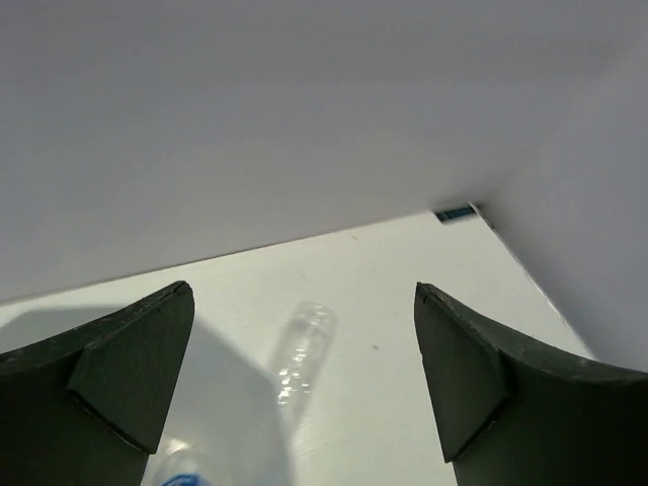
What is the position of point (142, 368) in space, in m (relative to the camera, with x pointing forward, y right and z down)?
(0.107, -0.047, 0.033)

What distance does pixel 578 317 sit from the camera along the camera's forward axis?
771 mm

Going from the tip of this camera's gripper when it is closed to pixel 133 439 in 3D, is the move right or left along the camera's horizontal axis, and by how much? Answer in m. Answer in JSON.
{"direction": "left", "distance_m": 0.042}

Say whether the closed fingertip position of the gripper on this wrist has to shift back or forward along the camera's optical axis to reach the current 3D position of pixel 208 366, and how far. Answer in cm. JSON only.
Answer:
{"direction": "forward", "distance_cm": 13.1}

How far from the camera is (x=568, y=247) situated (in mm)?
764

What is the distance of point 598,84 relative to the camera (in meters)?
0.664

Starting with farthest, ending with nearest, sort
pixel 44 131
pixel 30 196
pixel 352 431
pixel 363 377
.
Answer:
pixel 363 377 → pixel 352 431 → pixel 30 196 → pixel 44 131

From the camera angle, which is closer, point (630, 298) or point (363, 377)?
point (363, 377)

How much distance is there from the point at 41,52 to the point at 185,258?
33.8cm

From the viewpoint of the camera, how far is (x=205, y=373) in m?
0.290

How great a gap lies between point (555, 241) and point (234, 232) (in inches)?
24.73

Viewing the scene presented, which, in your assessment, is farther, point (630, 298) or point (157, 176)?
point (630, 298)

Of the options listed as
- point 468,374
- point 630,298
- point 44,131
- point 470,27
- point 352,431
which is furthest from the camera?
point 630,298

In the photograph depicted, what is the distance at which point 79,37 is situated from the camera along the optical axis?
0.291m

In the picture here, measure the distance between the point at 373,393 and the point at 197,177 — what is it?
0.374 metres

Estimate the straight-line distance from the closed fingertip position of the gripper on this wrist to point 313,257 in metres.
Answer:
0.521

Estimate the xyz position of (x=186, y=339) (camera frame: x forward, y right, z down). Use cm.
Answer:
(14.2, -4.6, 3.3)

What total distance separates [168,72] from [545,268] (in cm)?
78.9

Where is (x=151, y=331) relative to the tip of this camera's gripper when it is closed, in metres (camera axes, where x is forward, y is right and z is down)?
(-0.037, -0.041, 0.007)

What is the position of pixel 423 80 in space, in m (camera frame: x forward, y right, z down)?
(0.489, 0.133, -0.206)

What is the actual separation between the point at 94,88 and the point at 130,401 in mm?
314

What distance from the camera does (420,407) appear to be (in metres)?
0.567

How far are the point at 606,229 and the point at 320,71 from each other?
607 mm

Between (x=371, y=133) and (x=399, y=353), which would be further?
(x=399, y=353)

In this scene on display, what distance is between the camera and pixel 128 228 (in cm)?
48.0

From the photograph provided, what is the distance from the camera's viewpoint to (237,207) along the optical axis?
0.538 metres

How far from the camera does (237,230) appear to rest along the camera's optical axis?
58.5 centimetres
